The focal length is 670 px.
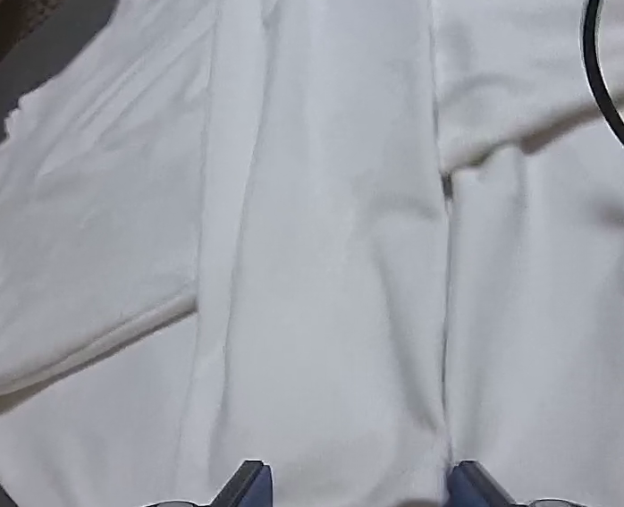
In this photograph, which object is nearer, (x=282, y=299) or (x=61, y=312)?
(x=282, y=299)

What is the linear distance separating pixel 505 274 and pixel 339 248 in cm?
5.8

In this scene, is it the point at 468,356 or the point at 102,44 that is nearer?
the point at 468,356

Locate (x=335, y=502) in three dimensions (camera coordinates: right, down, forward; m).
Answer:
(0.006, 0.066, 0.168)

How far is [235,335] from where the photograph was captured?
0.729 feet

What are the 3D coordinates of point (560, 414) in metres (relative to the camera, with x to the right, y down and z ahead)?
(0.063, 0.040, 0.157)

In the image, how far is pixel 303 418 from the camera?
190mm

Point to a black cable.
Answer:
(594, 62)

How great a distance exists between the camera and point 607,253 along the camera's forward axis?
177mm

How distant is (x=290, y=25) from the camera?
32.4cm

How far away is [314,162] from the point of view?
0.25m

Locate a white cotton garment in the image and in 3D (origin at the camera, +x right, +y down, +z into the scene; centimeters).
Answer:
[317,195], at (0.2, -2.1, 24.1)

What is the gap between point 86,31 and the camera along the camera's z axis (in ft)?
1.79

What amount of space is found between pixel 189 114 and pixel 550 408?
0.25 meters

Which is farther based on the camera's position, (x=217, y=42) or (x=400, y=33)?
(x=217, y=42)

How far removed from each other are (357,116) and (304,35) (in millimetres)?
82

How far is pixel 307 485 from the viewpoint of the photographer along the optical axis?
0.18 meters

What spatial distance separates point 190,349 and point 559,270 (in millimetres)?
132

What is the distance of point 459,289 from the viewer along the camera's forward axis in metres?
0.19
